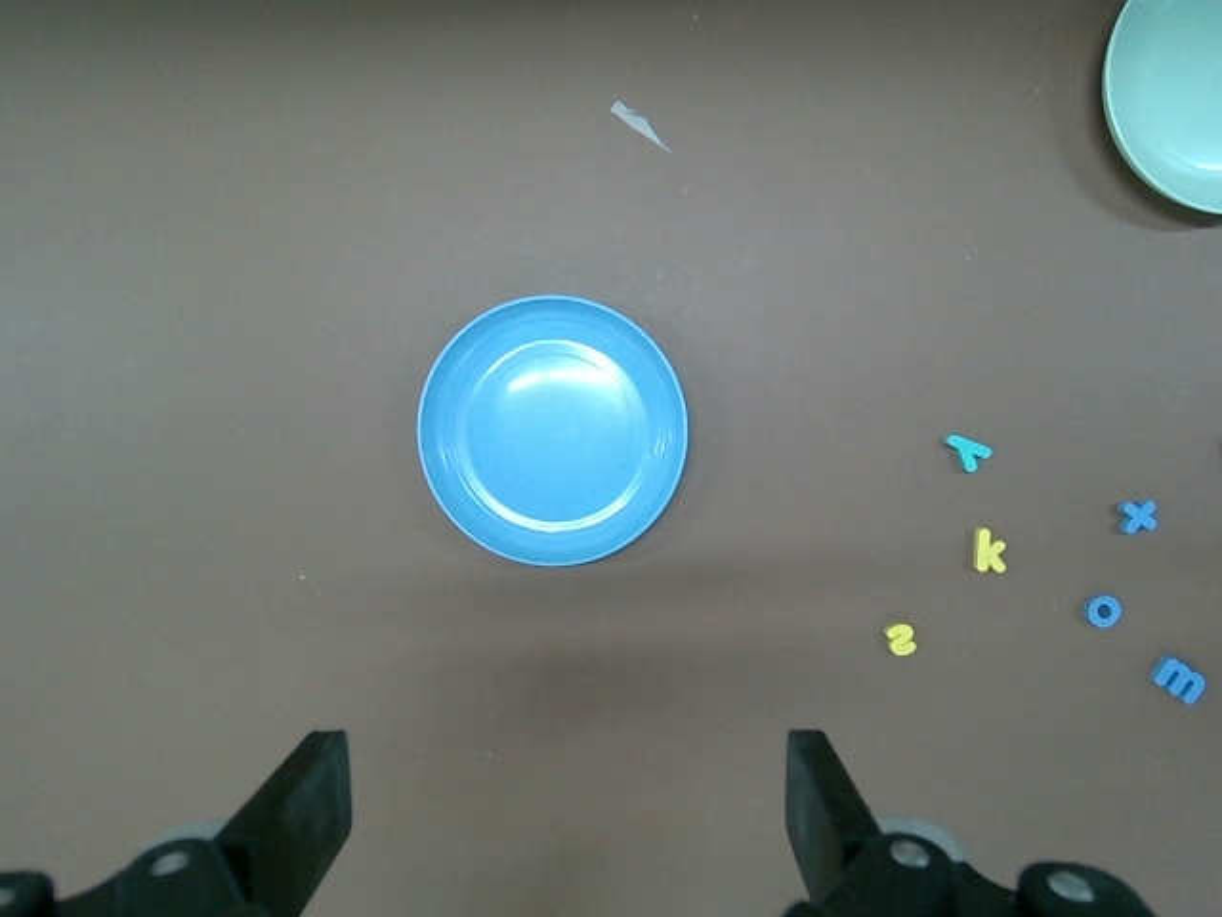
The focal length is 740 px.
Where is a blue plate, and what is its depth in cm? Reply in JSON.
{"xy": [554, 430], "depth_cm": 56.0}
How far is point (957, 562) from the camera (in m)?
0.569
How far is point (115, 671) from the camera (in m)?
0.585
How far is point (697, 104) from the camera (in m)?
0.549
